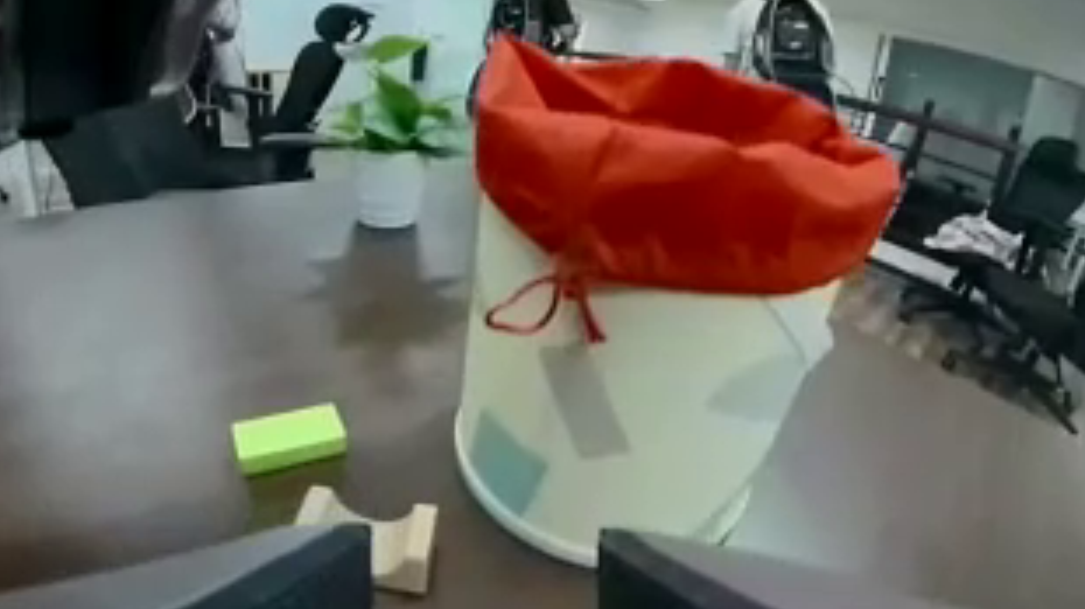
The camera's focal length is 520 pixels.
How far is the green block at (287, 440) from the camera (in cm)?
29.1
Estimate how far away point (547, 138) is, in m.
0.181
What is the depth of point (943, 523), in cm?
25.8
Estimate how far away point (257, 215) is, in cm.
65.1
